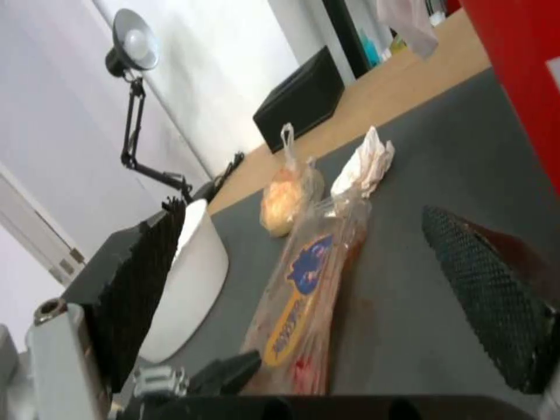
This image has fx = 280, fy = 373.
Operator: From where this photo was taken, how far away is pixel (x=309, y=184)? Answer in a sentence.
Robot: The picture puts pixel (x=309, y=184) at a depth of 414 millimetres.
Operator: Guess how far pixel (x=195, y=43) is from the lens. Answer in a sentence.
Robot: From where the picture was taken, pixel (x=195, y=43) is about 852 millimetres away.
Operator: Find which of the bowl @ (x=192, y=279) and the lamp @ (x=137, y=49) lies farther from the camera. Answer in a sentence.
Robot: Seen from the camera, of the bowl @ (x=192, y=279) and the lamp @ (x=137, y=49) the further one is the lamp.
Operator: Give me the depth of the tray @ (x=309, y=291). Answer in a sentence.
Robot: The camera is separated from the tray @ (x=309, y=291) by 272 millimetres.
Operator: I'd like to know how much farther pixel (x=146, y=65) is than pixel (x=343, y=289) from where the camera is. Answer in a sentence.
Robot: How much farther pixel (x=146, y=65) is than pixel (x=343, y=289) from the camera: 488 millimetres.
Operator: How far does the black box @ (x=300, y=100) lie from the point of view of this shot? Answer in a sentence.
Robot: The black box @ (x=300, y=100) lies at roughly 665 millimetres from the camera.
